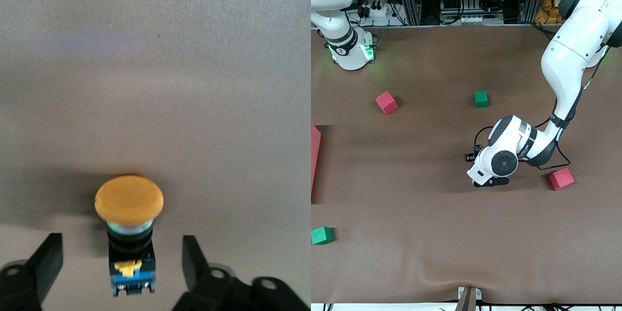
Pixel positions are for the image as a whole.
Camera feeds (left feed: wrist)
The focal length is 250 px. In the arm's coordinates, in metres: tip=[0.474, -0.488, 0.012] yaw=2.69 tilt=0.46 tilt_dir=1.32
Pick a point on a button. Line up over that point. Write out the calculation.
Button: at (129, 227)
Going straight down, the gripper lands at: (122, 253)
Gap right in the picture: about 0.005 m
Gap up in the picture: about 0.033 m
Picture right, in the arm's axes = (cos(yaw), sin(yaw)) = (cos(2.69), sin(2.69)) = (-0.900, 0.436)
Picture up, in the arm's axes = (-sin(yaw), cos(yaw)) = (-0.436, -0.900)
Move = gap right * picture right + gap up * picture up = 0.005 * (-0.900, 0.436) + 0.033 * (-0.436, -0.900) = (-0.019, -0.028) m
New position = tip + move = (0.474, -0.488) + (-0.019, -0.028) = (0.455, -0.516) m
Distance to move = sqrt((-0.019)^2 + (-0.028)^2) = 0.034 m
Lined up already (within 0.02 m)? 0.034 >= 0.02, so no
